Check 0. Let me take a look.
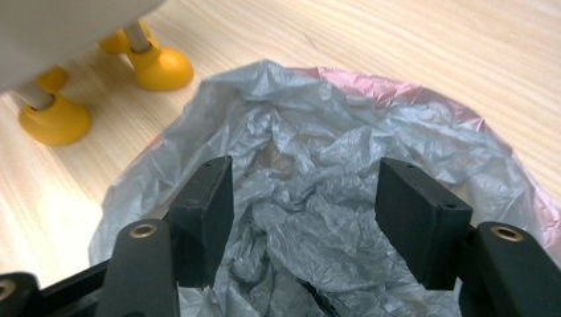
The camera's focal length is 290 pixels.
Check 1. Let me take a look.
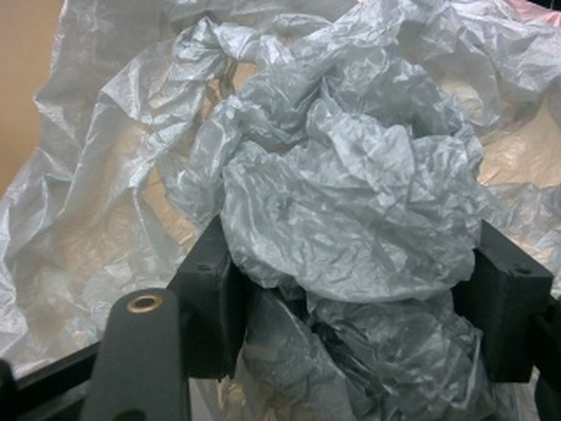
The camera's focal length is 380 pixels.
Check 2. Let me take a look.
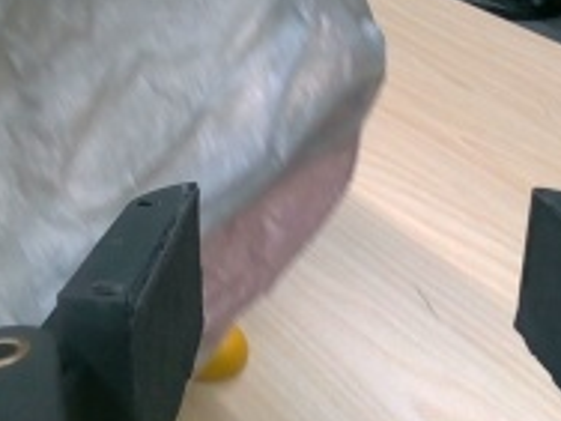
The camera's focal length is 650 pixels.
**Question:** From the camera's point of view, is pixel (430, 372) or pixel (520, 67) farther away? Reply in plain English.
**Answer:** pixel (520, 67)

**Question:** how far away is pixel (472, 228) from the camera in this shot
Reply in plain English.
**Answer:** Somewhere near 414 mm.

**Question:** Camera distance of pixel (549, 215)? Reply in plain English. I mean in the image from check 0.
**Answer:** The depth is 164 mm.

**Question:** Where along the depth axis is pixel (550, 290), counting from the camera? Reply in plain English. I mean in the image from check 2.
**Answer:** Maybe 92 mm.

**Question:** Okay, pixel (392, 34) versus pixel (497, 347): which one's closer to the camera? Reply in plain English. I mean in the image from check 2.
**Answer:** Pixel (497, 347) is the nearer one.

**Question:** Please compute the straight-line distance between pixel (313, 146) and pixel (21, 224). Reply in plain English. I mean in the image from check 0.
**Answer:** Close to 187 mm.

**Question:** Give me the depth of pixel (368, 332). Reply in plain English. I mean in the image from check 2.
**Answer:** It's roughly 363 mm from the lens.

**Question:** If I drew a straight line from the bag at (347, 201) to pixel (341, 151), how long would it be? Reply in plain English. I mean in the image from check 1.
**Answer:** Around 10 mm, point to point.

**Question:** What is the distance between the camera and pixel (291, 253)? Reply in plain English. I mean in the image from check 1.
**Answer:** Approximately 68 mm.

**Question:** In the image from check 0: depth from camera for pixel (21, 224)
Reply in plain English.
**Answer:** I'd estimate 178 mm.

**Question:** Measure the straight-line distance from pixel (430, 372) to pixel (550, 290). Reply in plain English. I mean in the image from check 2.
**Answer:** Somewhere around 266 mm.

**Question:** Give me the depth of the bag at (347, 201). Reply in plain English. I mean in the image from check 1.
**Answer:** Approximately 67 mm.

